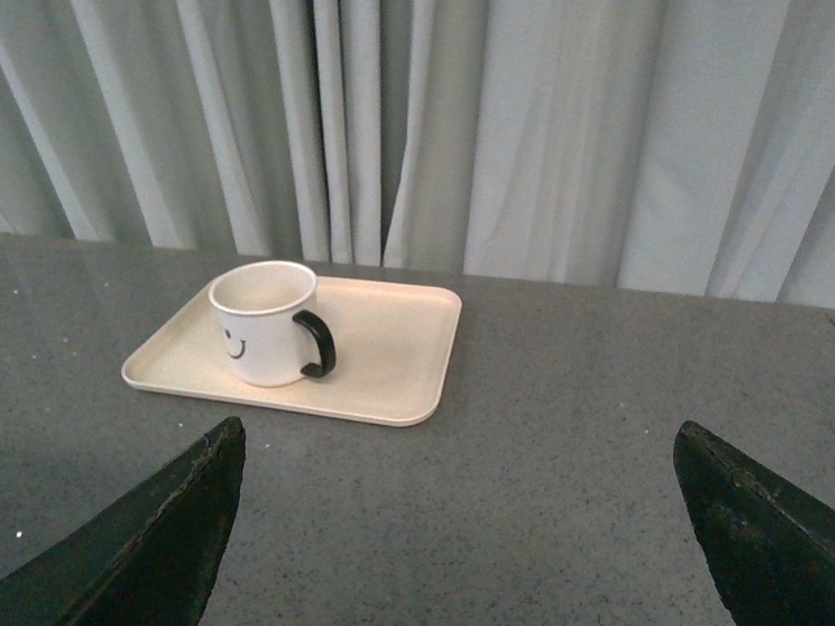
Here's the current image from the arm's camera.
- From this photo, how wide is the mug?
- 3.2 inches
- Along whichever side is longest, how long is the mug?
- 4.8 inches
